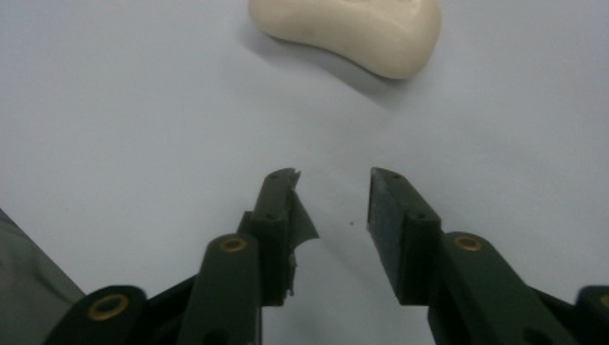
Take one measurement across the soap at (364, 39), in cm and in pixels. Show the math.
Actual size ≈ 7.8 cm
Opposite edges: (282, 39), (437, 39)
Size in the image = 437 - 282 = 155 px
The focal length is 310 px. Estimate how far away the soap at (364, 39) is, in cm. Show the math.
Distance from the camera = focal length * actual size / size in the image = 310 * 7.8 / 155 = 15.6 cm
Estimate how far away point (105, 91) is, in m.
0.17
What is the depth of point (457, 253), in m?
0.07
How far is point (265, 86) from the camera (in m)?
0.17
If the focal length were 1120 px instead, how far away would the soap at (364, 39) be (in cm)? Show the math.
Distance from the camera = focal length * actual size / size in the image = 1120 * 7.8 / 155 = 56.4 cm
